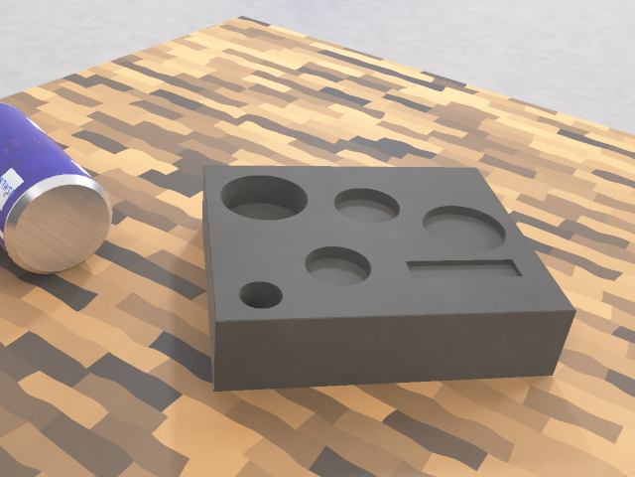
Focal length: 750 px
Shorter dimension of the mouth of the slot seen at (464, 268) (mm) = 16 millimeters
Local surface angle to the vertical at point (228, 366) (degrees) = 0 deg
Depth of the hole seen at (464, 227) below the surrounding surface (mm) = 6 millimeters
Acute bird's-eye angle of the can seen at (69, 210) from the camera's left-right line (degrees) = 50 deg
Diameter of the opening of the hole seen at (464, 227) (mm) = 51 millimeters
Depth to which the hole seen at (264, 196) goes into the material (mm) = 21 millimeters
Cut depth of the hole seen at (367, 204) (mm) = 8 millimeters
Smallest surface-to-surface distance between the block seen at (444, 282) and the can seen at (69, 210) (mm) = 56 millimeters
